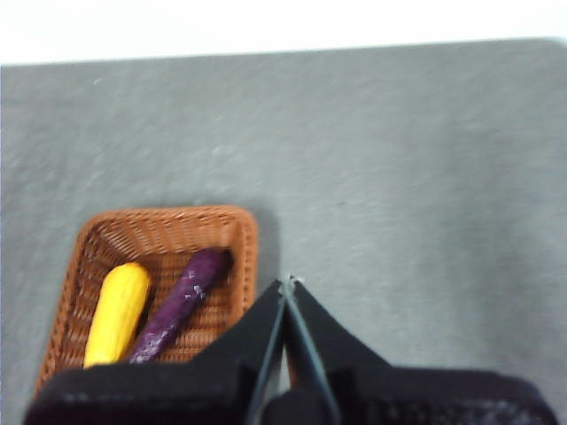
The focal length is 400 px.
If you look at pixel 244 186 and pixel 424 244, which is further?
pixel 244 186

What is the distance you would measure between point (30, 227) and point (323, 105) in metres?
0.428

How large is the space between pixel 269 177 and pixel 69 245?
0.264m

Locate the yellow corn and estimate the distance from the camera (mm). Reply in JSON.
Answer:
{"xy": [118, 312], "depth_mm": 399}

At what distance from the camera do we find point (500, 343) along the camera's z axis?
42.0cm

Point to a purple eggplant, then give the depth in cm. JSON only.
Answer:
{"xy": [182, 304], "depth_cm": 39.8}

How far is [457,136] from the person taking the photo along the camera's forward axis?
55.5 centimetres

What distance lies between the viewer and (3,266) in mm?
487

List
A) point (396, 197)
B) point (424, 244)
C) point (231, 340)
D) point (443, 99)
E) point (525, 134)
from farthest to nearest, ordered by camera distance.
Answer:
point (443, 99) > point (525, 134) > point (396, 197) > point (424, 244) > point (231, 340)

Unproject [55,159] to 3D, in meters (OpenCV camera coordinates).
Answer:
(-0.330, -0.072, 0.564)

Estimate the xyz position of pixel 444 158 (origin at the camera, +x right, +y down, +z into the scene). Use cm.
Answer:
(20.7, -7.2, 53.9)

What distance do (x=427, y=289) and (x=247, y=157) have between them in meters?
0.288

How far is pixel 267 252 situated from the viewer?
48.3cm

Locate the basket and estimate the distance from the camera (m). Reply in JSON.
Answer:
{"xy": [244, 243], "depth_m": 0.429}

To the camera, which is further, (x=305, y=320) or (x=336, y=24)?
(x=336, y=24)

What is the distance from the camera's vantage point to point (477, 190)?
511 millimetres

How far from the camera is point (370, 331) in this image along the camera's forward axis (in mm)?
432

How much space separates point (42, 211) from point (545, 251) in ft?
2.044

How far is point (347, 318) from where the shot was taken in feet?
1.444

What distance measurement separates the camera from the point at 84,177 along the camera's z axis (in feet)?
1.795
